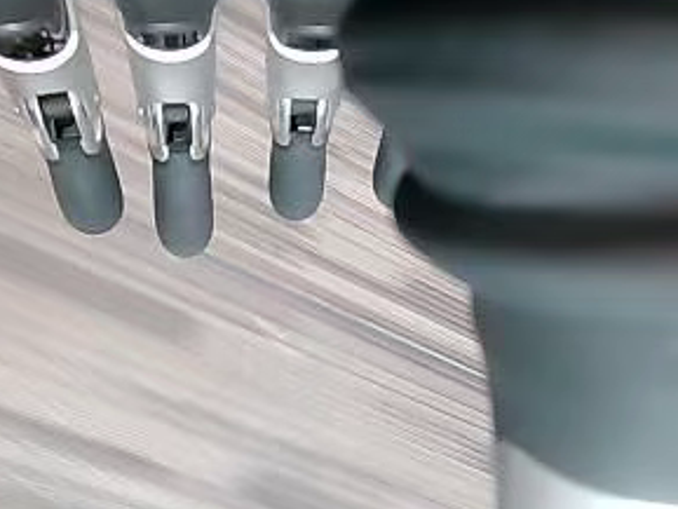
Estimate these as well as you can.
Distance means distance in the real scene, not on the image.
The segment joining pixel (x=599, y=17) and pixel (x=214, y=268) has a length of 54.5cm.
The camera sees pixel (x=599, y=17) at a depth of 5.7cm.
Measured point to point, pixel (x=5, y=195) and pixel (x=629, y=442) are 52.2cm apart.
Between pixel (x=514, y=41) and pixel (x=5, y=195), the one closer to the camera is pixel (x=514, y=41).
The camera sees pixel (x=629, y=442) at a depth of 7.0cm.
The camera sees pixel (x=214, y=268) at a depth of 58.7cm.
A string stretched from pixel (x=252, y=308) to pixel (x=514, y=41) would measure 55.2cm.
